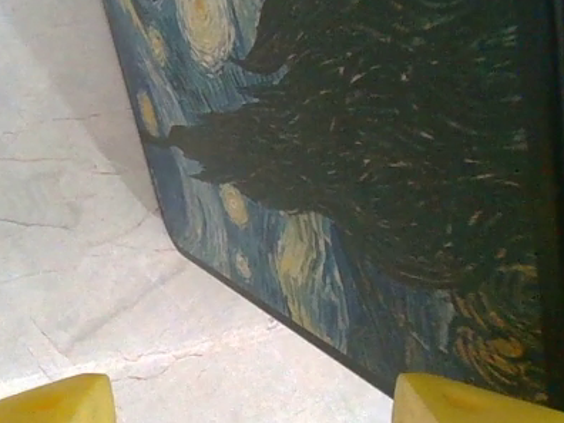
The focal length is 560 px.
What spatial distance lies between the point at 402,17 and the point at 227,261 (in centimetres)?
11.5

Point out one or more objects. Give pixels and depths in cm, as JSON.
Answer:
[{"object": "box", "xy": [371, 134], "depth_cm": 9.7}]

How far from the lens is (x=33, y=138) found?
0.203 meters

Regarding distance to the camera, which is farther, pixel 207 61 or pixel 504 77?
pixel 207 61

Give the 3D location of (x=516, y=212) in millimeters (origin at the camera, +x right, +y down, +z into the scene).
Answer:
(31, 0, 76)

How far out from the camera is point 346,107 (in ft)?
0.326

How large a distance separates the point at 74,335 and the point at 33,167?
0.232 ft

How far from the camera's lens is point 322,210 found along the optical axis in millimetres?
119

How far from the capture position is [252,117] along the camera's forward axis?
13.1cm

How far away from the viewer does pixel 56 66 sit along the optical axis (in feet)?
0.663

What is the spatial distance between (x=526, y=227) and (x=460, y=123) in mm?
16

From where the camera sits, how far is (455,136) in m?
0.080

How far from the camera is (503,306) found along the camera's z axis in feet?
0.277

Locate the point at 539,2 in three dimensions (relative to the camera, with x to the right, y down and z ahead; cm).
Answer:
(2.9, -2.4, 6.3)

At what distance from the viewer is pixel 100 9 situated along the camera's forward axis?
206mm

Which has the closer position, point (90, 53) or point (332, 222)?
point (332, 222)

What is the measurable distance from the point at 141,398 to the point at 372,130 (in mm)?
193
